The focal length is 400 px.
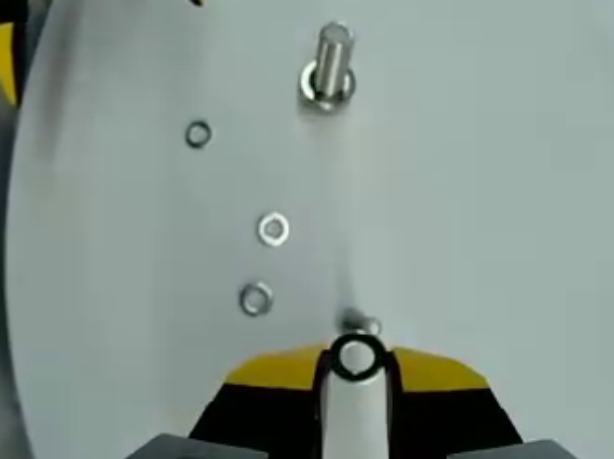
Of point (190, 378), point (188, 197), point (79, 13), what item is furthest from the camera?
point (79, 13)

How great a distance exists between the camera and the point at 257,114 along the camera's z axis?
24.8 cm

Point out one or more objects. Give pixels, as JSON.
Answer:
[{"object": "small washer", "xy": [358, 359]}]

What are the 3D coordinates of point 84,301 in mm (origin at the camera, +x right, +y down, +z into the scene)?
(-140, 49, 218)

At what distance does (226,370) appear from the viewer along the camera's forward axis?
21.7 centimetres

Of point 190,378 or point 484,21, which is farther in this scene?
point 484,21

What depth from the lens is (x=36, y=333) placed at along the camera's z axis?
0.694ft

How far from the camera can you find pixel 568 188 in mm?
250

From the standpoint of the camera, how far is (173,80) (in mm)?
250

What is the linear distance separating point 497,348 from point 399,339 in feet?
0.222

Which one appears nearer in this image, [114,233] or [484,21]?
[114,233]

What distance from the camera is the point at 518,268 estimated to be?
0.775 ft

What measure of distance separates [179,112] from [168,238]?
0.084 metres

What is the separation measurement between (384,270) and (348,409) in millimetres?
87

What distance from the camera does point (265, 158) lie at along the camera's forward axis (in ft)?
0.794

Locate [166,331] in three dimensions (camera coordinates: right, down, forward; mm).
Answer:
(-83, 62, 219)

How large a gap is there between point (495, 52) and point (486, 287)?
0.188 metres

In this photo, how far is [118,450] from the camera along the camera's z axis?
0.201m
